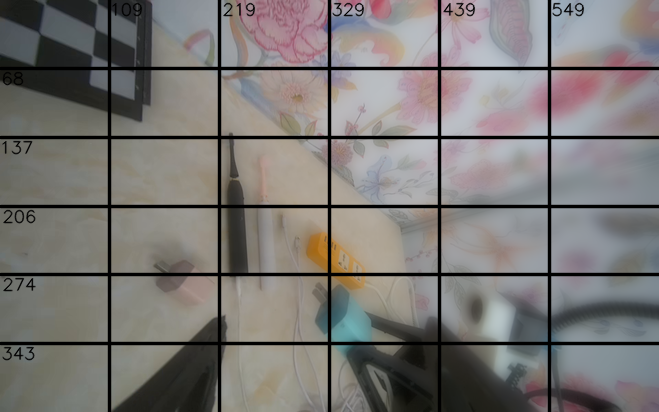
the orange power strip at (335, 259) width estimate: 5.8 centimeters.
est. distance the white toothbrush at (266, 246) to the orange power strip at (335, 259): 15.6 centimeters.
